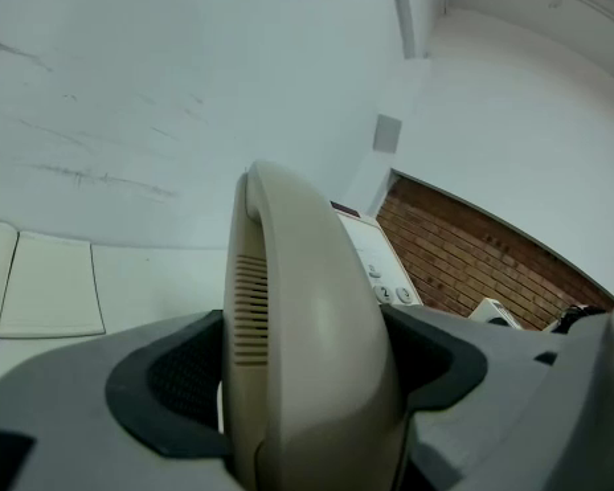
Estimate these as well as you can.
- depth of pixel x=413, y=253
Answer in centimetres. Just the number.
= 127.8
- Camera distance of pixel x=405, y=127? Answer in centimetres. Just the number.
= 104.1
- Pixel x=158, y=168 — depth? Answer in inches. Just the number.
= 13.1
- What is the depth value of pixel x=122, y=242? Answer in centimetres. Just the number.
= 34.6
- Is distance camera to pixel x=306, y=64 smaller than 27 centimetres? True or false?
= False
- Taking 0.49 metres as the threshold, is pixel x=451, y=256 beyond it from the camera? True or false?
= True
